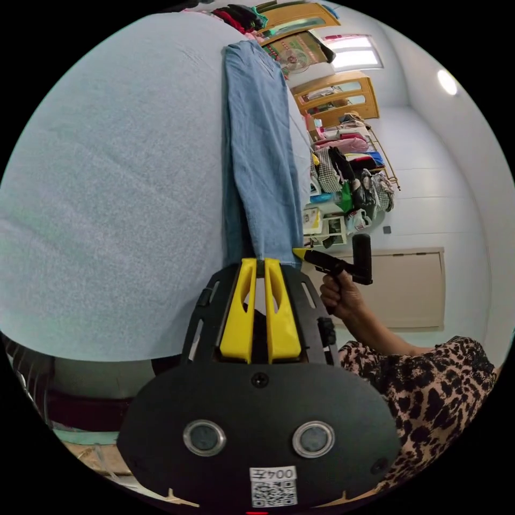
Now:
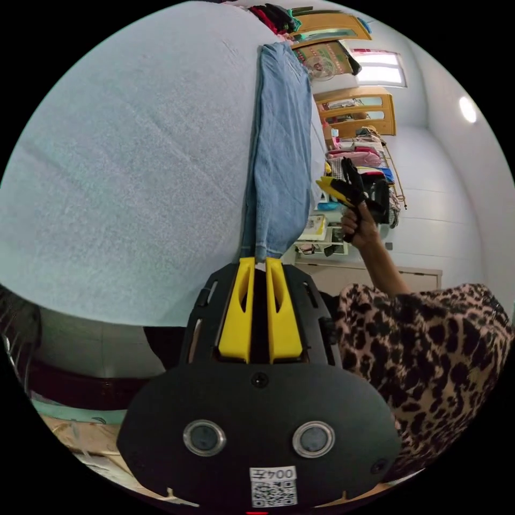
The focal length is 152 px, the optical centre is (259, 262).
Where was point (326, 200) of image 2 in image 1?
[318, 193]
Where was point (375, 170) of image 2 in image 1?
[364, 155]
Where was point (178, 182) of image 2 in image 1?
[147, 217]
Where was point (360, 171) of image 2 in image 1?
[348, 159]
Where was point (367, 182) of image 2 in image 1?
[357, 169]
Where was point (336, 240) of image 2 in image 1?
[333, 231]
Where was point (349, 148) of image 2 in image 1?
[334, 136]
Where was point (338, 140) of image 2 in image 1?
[322, 130]
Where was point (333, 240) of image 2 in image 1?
[330, 231]
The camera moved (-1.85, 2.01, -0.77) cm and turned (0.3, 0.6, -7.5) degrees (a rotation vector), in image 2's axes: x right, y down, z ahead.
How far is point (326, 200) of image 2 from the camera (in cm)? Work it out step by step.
Match in image 1: (318, 193)
Lens distortion: too large to triangulate
Depth ≈ 140.9 cm
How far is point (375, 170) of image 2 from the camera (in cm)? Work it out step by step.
Match in image 1: (364, 155)
Lens distortion: too large to triangulate
Depth ≈ 126.3 cm
